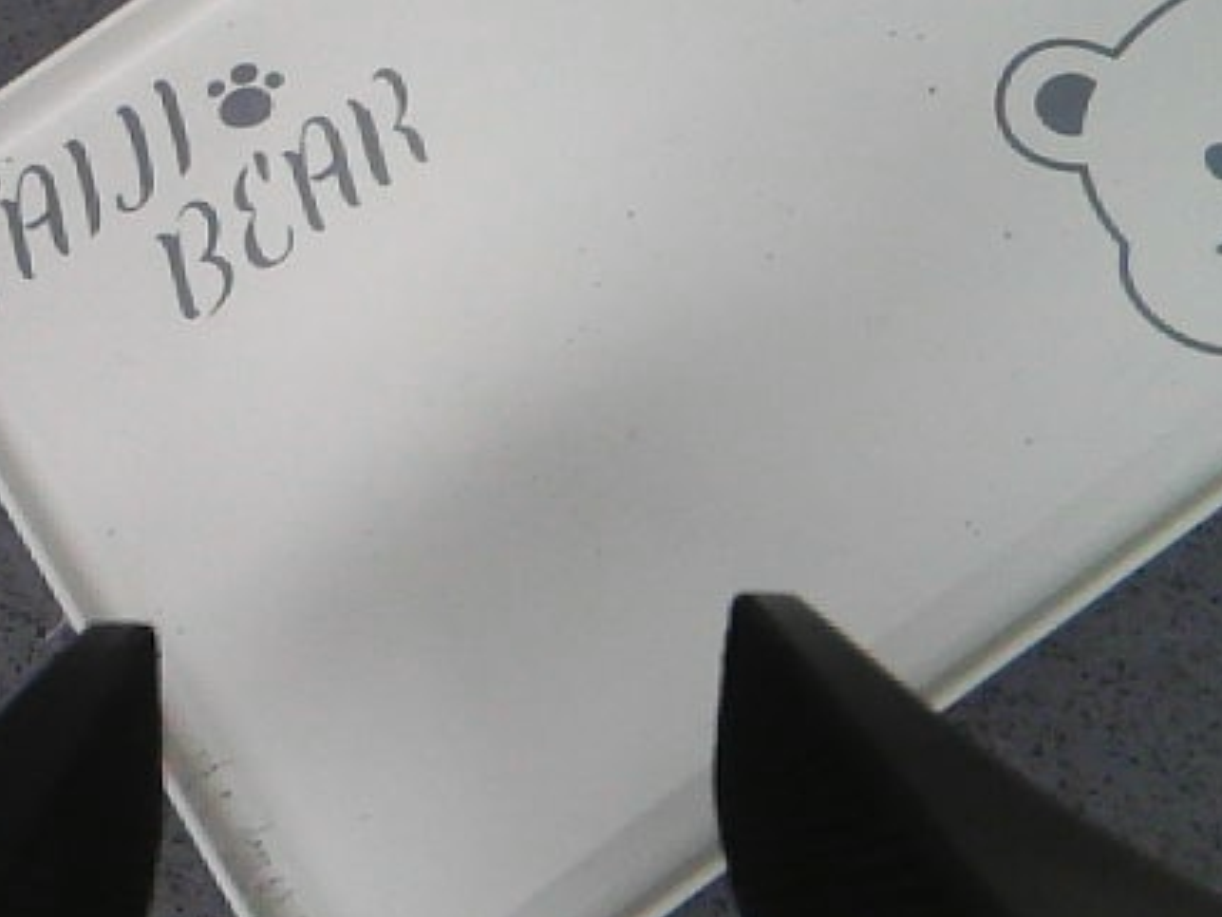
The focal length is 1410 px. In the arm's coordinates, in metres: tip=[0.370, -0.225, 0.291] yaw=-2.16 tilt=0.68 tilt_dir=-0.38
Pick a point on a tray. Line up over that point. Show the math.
Tray: at (784, 158)
Spot straight below the gripper: (559, 735)
Gap right in the image ≈ 0.058 m
Gap up in the image ≈ 0.140 m
Image right, in the arm's axes = (cos(yaw), sin(yaw)) = (cos(-2.16), sin(-2.16)) = (-0.556, -0.831)
Image up, in the arm's axes = (-sin(yaw), cos(yaw)) = (0.831, -0.556)
Move = gap right * image right + gap up * image up = 0.058 * (-0.556, -0.831) + 0.140 * (0.831, -0.556) = (0.084, -0.126) m
Target = tip + move = (0.370, -0.225) + (0.084, -0.126) = (0.454, -0.351) m
Distance to move = sqrt(0.084^2 + (-0.126)^2) = 0.151 m
Lined up to begin with (within 0.02 m)? 0.151 >= 0.02, so no
